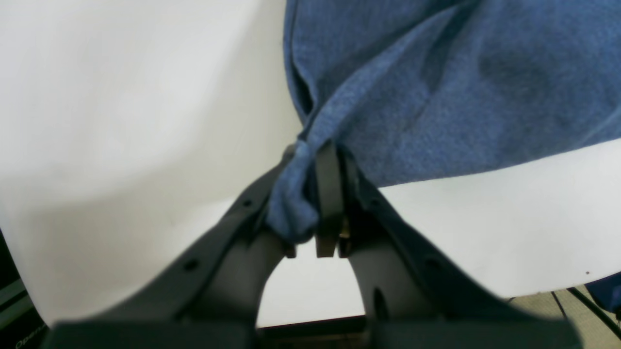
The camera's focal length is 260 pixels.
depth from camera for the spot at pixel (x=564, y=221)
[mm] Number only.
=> 172
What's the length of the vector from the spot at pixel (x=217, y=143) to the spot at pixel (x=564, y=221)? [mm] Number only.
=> 248
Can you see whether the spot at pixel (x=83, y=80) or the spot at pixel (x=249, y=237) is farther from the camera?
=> spot at pixel (x=83, y=80)
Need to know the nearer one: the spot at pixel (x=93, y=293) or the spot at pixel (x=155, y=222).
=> spot at pixel (x=155, y=222)
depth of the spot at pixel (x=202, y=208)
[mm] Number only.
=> 219
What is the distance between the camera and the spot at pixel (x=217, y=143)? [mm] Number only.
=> 202
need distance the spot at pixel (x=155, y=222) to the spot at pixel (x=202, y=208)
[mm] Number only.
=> 50
